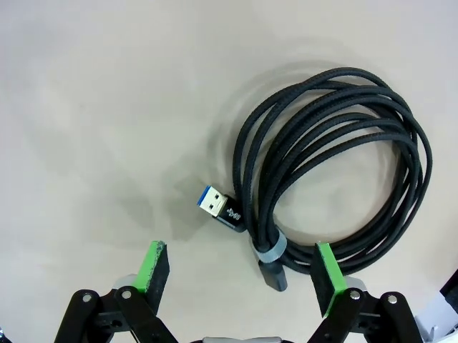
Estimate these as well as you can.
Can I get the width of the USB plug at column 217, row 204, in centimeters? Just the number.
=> 1.4
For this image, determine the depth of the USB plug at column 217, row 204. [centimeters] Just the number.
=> 13.6
